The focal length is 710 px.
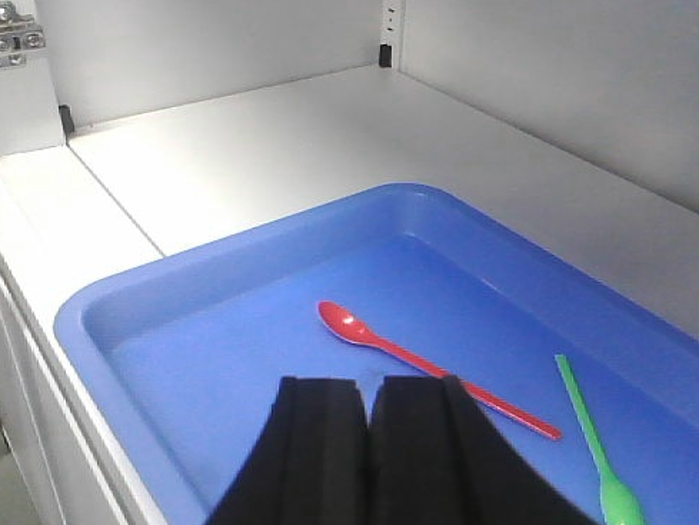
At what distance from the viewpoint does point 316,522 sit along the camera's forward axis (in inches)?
3.18

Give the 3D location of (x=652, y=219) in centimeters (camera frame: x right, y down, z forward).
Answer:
(23.2, -3.3, 53.7)

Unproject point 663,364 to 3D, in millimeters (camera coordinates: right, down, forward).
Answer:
(163, 53, 367)

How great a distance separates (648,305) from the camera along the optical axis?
0.44 metres

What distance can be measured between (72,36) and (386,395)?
0.55 m

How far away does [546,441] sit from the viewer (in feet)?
1.13

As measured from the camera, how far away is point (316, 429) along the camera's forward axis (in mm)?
100

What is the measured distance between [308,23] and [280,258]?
363 mm

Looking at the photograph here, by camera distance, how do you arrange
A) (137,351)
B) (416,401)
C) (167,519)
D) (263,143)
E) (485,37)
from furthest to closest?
(485,37), (263,143), (137,351), (167,519), (416,401)

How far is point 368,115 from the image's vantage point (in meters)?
0.68

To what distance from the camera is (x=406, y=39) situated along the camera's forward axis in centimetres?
73.9

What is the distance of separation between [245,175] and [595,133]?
0.30m

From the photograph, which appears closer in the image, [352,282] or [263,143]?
[352,282]

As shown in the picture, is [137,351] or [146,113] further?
[146,113]

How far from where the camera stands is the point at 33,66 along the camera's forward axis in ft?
1.73

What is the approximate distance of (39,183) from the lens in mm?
528

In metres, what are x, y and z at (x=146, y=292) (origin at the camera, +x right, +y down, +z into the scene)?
(-0.108, 0.016, 0.382)

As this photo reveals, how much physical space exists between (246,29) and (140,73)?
109mm

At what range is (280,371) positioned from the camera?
0.37 m

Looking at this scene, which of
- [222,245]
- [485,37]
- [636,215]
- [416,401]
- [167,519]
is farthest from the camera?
[485,37]

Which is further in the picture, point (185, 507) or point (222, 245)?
point (222, 245)

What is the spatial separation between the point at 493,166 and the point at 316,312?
0.26 meters

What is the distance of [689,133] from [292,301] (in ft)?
1.09
